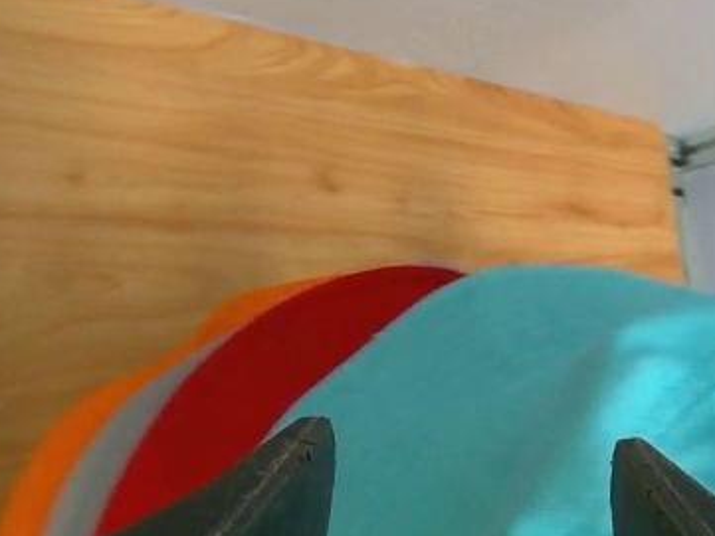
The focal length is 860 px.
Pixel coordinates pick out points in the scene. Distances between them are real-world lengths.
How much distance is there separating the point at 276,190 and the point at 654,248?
1.295 ft

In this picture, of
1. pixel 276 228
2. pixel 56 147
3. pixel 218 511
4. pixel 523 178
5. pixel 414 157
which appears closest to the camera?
pixel 218 511

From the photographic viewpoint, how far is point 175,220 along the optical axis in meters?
0.459

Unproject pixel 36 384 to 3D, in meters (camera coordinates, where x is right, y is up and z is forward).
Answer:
(-0.142, -0.053, 0.402)

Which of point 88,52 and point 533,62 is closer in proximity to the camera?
point 88,52

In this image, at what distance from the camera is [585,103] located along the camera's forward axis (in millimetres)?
707

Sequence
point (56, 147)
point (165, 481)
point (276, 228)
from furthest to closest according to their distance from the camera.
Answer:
point (276, 228) > point (56, 147) > point (165, 481)

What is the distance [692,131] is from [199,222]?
0.554 m

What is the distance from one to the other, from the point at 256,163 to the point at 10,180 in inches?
5.21

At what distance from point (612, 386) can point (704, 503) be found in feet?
0.277

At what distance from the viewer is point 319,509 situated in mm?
136

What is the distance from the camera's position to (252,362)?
267 millimetres

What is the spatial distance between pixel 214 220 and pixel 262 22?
0.402ft

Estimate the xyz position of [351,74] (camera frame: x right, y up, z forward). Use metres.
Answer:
(-0.002, 0.120, 0.554)

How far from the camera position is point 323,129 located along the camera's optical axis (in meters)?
0.533

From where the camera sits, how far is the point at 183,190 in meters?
0.466

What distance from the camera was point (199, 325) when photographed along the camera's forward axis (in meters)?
0.456

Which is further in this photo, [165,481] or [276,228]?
[276,228]

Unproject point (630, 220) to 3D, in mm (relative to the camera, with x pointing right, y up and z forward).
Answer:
(238, 42, 726)

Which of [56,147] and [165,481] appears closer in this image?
[165,481]

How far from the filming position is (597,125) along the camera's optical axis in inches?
28.28

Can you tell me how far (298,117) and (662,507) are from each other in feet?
1.450

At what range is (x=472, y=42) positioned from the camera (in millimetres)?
564
